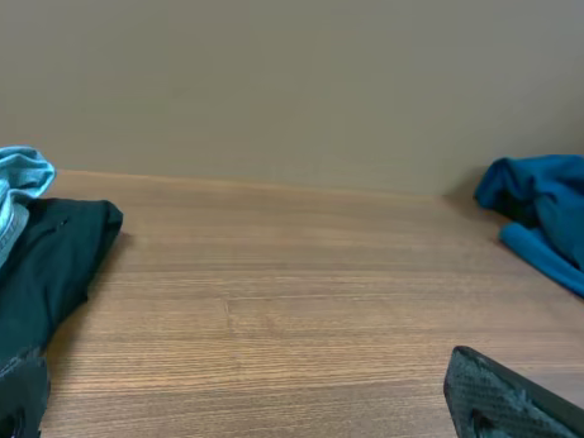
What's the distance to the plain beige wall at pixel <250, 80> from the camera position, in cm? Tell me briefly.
The range from the camera to the plain beige wall at pixel <250, 80> is 56.1 cm.
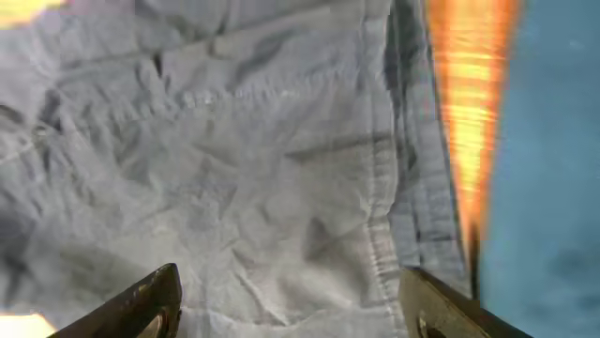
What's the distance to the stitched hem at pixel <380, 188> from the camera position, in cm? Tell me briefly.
The range from the camera to the stitched hem at pixel <380, 188> is 17.7 cm.
